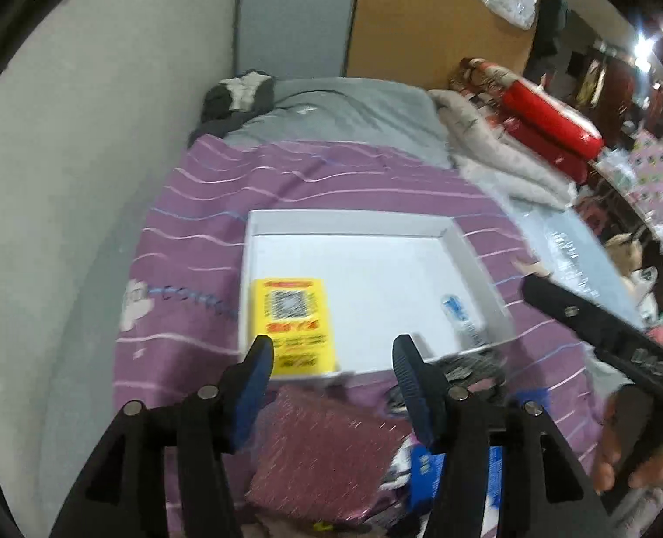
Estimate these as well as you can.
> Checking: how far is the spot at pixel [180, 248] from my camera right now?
Roughly 241 mm.
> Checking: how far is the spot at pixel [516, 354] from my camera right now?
Roughly 243 mm.
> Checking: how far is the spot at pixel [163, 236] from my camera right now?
Roughly 243 mm.
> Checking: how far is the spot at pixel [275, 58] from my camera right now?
Roughly 782 mm.
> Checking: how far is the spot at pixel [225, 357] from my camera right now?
Roughly 192 mm.
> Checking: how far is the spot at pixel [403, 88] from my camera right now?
Roughly 747 mm.
